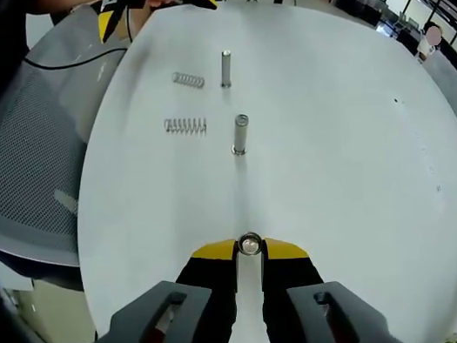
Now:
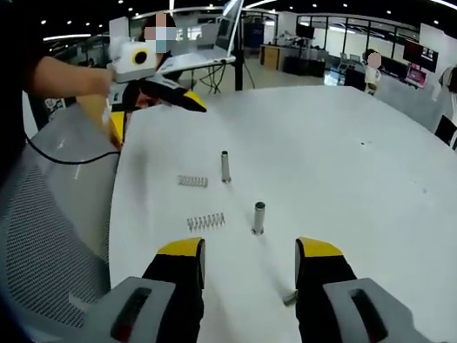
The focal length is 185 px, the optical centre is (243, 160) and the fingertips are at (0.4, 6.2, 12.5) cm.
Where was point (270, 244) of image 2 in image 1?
[247, 171]
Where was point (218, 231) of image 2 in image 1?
[196, 139]
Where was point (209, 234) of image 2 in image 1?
[185, 140]
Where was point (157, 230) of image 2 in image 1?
[135, 128]
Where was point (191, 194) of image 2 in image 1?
[183, 94]
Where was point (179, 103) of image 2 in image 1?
out of view
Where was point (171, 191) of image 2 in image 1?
[163, 87]
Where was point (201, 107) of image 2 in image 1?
[211, 4]
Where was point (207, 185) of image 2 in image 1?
[203, 87]
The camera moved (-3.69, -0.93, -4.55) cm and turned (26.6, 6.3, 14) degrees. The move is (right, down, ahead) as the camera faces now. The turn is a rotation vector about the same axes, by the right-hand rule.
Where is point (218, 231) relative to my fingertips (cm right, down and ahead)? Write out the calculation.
In image 1: (196, 139)
Lens distortion: small
With the camera's turn undone = (196, 139) rotated by (-26.6, -6.3, -14) degrees = (176, 245)
Disparity in x = 176 - 218 = -42 px
Pixels from centre = 176 - 243 = -67 px
Depth = (focal length · move right - pixels from centre · move ahead) / disparity = (185 · (-3.69) - (-67) · (-4.55)) / (-42) = (-682.65 - 304.85) / (-42) = -987.5 / (-42) = 23.5 cm
Right of the camera ≈ -3.4 cm
Down from the camera ≈ 9.6 cm
Offset = (right, down, depth) - fingertips = (-3.4, 9.6, 23.5) - (0.4, 6.2, 12.5) = (-3.8, 3.4, 11.0) cm
If I closed now, would that point be between the fingertips? no
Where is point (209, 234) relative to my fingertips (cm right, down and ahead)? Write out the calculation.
In image 1: (185, 140)
Lens distortion: small
With the camera's turn undone = (185, 140) rotated by (-26.6, -6.3, -14) degrees = (164, 249)
Disparity in x = 164 - 209 = -45 px
Pixels from centre = 164 - 243 = -79 px
Depth = (focal length · move right - pixels from centre · move ahead) / disparity = (185 · (-3.69) - (-79) · (-4.55)) / (-45) = (-682.65 - 359.45) / (-45) = -1042.1 / (-45) = 23.2 cm
Right of the camera ≈ -4.6 cm
Down from the camera ≈ 10.0 cm
Offset = (right, down, depth) - fingertips = (-4.6, 10.0, 23.2) - (0.4, 6.2, 12.5) = (-5.0, 3.8, 10.7) cm
If I closed now, would that point be between the fingertips? no
